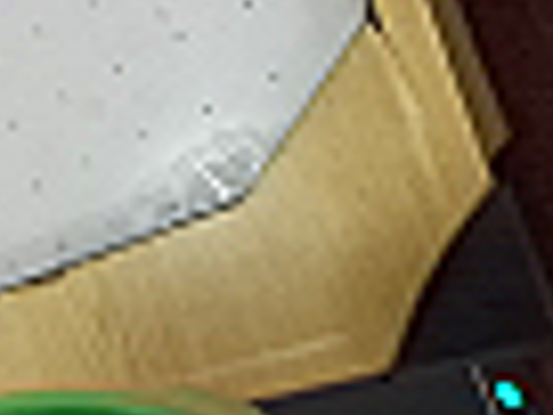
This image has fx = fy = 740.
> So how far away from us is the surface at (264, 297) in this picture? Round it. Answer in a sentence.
In camera coordinates, the surface at (264, 297) has a depth of 0.24 m.
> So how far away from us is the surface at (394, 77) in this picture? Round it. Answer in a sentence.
In camera coordinates, the surface at (394, 77) has a depth of 0.22 m.
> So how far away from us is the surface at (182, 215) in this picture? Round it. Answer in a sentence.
In camera coordinates, the surface at (182, 215) has a depth of 0.25 m.
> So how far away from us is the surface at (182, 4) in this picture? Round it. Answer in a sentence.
In camera coordinates, the surface at (182, 4) has a depth of 0.24 m.
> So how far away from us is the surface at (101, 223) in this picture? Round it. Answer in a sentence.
In camera coordinates, the surface at (101, 223) has a depth of 0.26 m.
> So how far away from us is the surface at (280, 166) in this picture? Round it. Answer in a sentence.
In camera coordinates, the surface at (280, 166) has a depth of 0.23 m.
